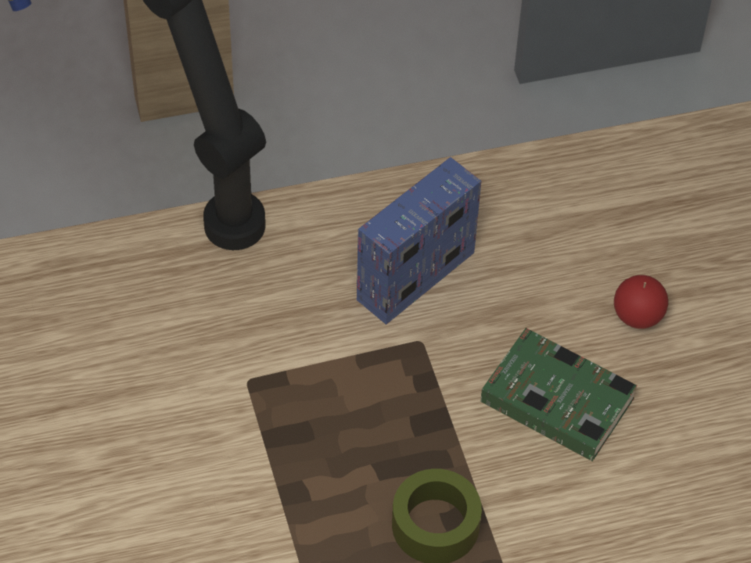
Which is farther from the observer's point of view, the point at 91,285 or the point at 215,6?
the point at 215,6

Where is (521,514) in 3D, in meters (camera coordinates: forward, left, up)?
(2.642, -0.190, -0.303)

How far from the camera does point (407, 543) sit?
2.578 meters

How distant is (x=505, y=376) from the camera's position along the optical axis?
2.728 meters

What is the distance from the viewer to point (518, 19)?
4.367 meters

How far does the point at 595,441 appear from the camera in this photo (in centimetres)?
267.1

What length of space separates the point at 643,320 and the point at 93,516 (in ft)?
2.583

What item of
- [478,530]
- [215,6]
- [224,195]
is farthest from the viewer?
[215,6]

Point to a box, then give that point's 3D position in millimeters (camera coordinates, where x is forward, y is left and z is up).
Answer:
(417, 240), at (2717, -56, 55)

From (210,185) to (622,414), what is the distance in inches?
61.09

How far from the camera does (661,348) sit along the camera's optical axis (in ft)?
9.181

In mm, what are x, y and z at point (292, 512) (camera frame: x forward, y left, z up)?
(2635, 107, -300)

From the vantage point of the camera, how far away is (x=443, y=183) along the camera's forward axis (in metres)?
2.748

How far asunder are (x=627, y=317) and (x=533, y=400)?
18.8cm

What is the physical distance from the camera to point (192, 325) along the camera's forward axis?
2.805 metres

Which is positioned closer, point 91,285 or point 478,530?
point 478,530

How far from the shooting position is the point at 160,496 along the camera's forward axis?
8.683 ft

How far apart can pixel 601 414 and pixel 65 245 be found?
0.797 m
